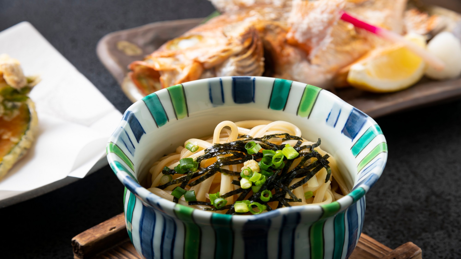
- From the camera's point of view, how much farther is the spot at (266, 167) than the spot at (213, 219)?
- 4.0 centimeters
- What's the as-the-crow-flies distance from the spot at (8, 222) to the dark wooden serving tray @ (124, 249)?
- 9.1 centimeters
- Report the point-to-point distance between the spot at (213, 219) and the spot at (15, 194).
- 15.9 centimeters
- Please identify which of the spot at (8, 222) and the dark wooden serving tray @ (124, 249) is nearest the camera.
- The dark wooden serving tray @ (124, 249)
